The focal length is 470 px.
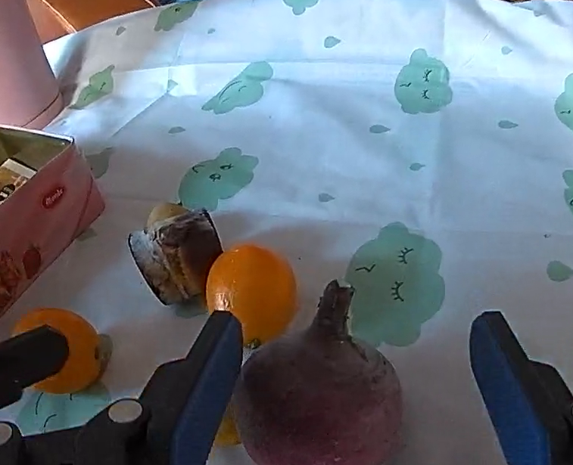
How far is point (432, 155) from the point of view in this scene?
0.26m

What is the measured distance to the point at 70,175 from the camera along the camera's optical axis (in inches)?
9.75

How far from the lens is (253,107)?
0.34 meters

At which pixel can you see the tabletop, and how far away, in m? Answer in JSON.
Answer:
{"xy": [499, 162], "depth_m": 0.243}

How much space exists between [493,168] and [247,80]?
0.22 metres

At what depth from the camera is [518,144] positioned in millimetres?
255

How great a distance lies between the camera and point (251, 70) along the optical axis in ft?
1.22

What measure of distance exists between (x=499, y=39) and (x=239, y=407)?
0.32 meters

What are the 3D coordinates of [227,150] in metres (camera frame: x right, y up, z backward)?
(-0.040, 0.053, -0.302)

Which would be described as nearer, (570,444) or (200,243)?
(570,444)

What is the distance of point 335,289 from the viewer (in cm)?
12.4

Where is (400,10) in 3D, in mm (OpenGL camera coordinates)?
(88, 179, -336)

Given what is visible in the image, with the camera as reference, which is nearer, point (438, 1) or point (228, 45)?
point (438, 1)

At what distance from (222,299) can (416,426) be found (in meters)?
0.08

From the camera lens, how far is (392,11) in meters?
0.34

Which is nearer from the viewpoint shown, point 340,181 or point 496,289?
point 496,289

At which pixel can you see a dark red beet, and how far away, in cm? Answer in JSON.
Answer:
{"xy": [321, 408], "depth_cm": 11.1}

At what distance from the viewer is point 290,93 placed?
34.4 centimetres
